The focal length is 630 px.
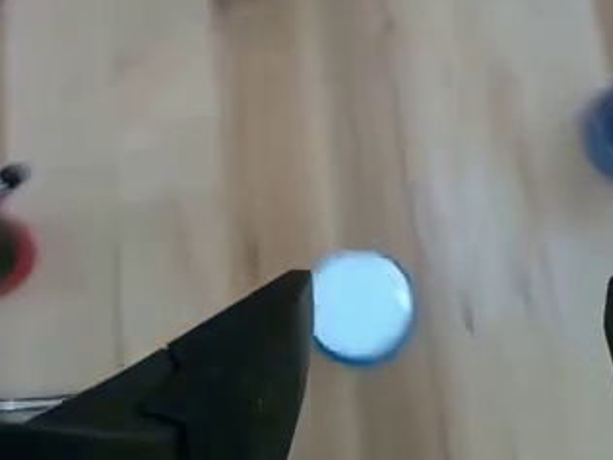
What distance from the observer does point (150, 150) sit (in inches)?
10.80

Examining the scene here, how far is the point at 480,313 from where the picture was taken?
253mm

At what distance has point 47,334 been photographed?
0.266 m

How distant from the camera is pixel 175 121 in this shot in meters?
0.276

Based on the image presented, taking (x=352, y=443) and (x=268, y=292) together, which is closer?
(x=268, y=292)

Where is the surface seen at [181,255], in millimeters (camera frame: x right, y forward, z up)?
(-49, 267, -10)

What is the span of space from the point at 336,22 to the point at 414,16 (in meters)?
0.035

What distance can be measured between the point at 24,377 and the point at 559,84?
251 millimetres

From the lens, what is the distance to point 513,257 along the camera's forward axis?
0.256 meters

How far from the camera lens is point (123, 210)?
271 millimetres

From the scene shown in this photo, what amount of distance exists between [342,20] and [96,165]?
12.2 centimetres

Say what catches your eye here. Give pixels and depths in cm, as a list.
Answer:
- small white-capped bottle (361, 305): 16.0 cm

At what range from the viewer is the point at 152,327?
0.864 ft

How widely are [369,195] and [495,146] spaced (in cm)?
5.9

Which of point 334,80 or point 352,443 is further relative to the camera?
point 334,80

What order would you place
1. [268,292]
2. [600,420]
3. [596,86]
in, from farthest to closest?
1. [596,86]
2. [600,420]
3. [268,292]

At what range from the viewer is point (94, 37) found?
0.932ft

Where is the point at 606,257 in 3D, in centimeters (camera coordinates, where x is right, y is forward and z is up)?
(12.7, 25.2, -1.2)
